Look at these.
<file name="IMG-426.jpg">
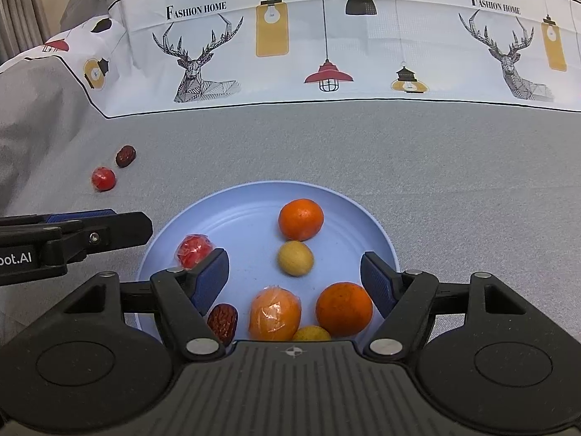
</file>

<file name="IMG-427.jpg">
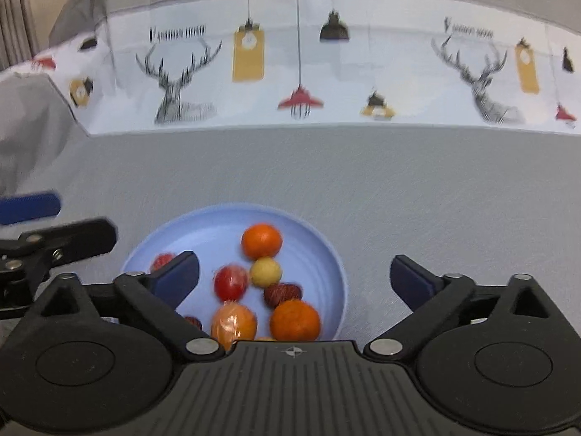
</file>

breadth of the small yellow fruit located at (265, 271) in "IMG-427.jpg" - 2.9 cm.
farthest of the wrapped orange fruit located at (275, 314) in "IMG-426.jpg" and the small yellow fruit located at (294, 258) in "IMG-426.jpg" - The small yellow fruit.
